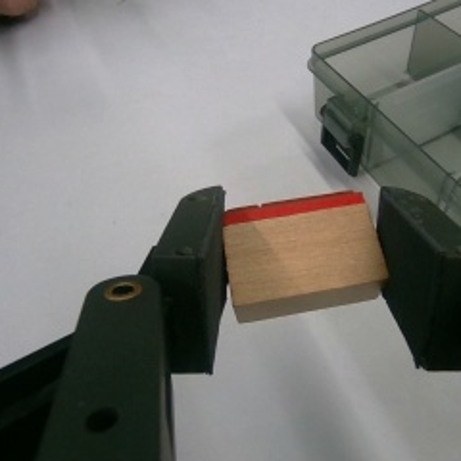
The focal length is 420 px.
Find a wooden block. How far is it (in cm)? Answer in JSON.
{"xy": [302, 244], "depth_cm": 9.7}
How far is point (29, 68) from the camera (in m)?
0.28
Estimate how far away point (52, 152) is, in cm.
23.3
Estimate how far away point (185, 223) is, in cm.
8.5
